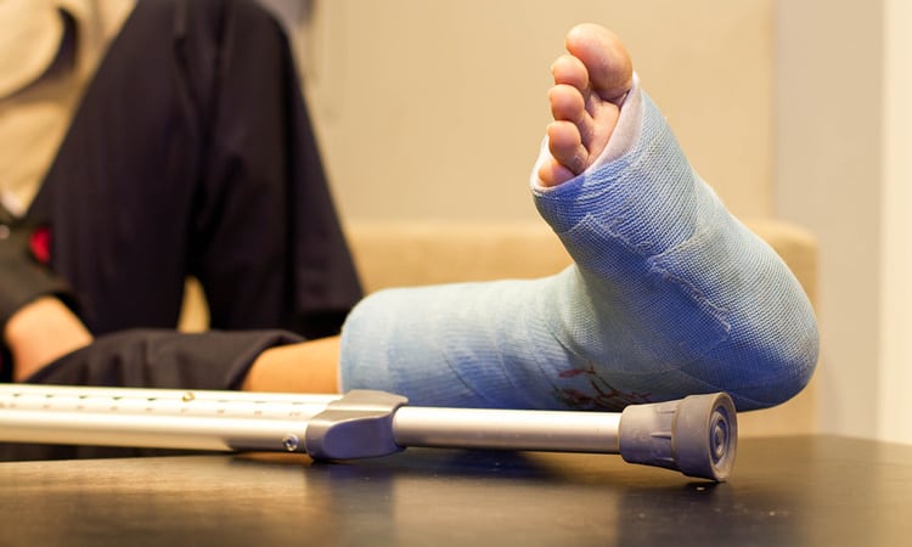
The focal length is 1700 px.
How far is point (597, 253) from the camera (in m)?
1.14
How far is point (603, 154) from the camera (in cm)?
111.8
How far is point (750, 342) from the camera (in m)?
1.20
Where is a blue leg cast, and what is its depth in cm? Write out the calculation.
Position in the image: (603, 305)
Edges: (344, 356), (786, 269)
Size in pixels = sqrt((786 - 344)^2 + (356 - 269)^2) = 450 px
True size: about 32.0 cm
Depth = focal length * true size / size in pixels = 1700 * 32.0 / 450 = 120.9 cm
